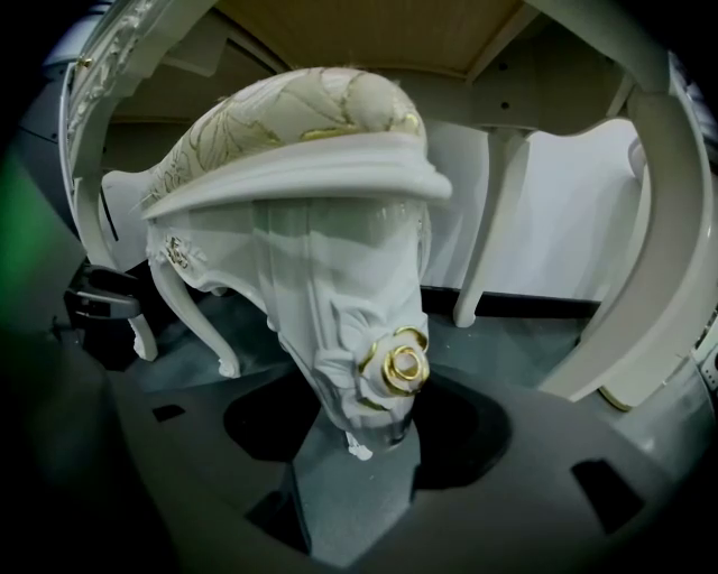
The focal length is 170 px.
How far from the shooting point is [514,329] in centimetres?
45.3

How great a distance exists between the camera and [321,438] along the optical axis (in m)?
0.25

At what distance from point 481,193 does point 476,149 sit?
0.11m

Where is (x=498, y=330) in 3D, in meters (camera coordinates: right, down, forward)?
(0.450, 0.156, 0.460)

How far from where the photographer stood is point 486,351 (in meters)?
0.40

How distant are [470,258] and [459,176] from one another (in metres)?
0.21

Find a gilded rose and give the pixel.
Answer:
(403, 364)

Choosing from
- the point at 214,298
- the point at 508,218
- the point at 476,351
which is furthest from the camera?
the point at 214,298

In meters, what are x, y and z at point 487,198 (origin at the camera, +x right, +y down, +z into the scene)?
(0.287, -0.193, 0.313)

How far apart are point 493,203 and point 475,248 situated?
11.9cm

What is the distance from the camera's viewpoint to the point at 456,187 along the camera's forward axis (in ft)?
1.15

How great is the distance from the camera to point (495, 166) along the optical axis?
26.5cm

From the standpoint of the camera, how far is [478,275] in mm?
382

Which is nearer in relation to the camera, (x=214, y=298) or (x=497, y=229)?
(x=497, y=229)

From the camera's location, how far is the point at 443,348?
439 millimetres

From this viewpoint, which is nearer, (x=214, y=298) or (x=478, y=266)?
(x=478, y=266)

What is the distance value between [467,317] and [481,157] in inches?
17.08

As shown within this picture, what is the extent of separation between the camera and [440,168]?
33.1cm
